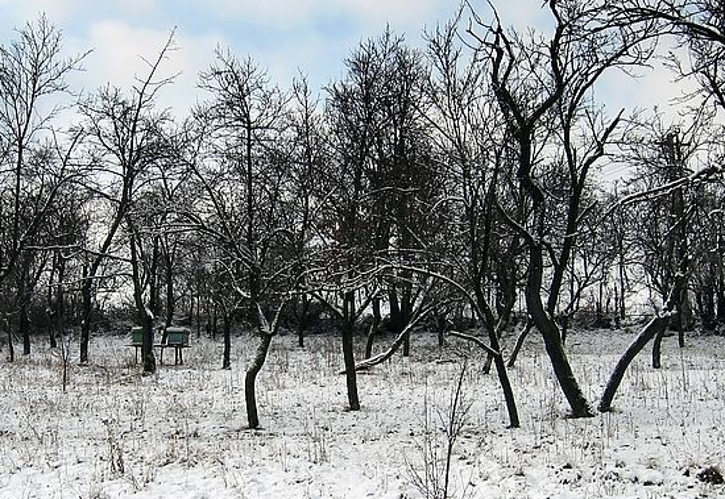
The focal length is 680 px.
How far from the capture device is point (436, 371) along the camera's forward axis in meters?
20.4

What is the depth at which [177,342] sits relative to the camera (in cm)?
2473

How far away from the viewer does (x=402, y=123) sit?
856 inches

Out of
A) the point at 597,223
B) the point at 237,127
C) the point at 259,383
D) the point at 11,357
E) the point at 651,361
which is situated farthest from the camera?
the point at 11,357

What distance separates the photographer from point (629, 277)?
114ft

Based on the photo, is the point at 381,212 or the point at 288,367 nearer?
the point at 381,212

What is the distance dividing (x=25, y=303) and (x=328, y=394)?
65.9ft

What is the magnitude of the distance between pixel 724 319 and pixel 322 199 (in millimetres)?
29655

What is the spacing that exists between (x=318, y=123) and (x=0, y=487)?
1228cm

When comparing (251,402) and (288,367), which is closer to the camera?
(251,402)

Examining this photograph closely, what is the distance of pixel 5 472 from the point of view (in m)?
10.1

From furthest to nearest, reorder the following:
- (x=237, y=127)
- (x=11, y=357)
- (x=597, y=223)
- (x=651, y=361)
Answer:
(x=11, y=357)
(x=651, y=361)
(x=237, y=127)
(x=597, y=223)

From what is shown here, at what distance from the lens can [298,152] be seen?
17588 mm

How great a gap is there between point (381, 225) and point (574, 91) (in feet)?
20.3

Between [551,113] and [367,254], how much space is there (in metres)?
4.56

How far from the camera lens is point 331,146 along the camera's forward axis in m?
18.6

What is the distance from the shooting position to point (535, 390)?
51.7ft

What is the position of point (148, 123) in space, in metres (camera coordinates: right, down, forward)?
(-6.06, -3.58, 19.81)

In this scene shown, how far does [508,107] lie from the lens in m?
12.1

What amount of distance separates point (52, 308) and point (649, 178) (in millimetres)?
34538

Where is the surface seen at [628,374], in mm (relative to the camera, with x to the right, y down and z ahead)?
(7587, 3573, 18796)

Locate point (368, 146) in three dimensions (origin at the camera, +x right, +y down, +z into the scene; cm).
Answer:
(19, -286, 1909)
